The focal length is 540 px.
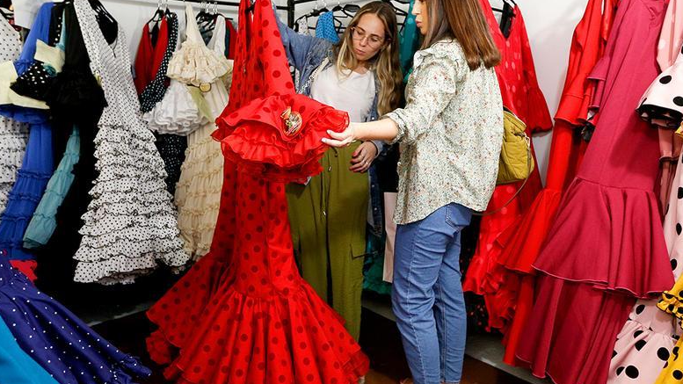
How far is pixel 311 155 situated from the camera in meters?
1.44

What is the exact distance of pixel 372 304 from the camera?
3056 millimetres

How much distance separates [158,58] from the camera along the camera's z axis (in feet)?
9.50

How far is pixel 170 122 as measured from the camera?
8.77ft

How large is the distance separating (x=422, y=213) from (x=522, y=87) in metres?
0.95

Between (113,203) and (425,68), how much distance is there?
1.50 m

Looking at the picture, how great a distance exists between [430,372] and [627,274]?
710mm

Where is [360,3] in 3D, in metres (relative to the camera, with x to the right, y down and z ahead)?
(0.12, -1.18, 3.31)

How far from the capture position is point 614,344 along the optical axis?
1.80 meters

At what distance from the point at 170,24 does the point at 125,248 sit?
4.06ft

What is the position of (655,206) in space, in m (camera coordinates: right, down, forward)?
(1.02, 0.05, 1.76)

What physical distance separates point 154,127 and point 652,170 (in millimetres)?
2183

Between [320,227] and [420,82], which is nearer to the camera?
[420,82]

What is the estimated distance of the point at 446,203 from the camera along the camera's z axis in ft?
5.60

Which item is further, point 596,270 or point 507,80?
point 507,80

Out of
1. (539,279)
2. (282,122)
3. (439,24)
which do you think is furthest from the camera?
(539,279)

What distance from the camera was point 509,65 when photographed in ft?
7.34

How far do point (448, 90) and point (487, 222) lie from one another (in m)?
0.87

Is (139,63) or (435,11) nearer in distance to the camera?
(435,11)

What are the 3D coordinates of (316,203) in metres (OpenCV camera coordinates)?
(-0.10, 0.04, 2.23)

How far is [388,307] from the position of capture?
9.92 ft

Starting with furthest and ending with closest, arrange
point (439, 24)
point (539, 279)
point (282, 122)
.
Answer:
1. point (539, 279)
2. point (439, 24)
3. point (282, 122)

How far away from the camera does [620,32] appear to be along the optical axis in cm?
183
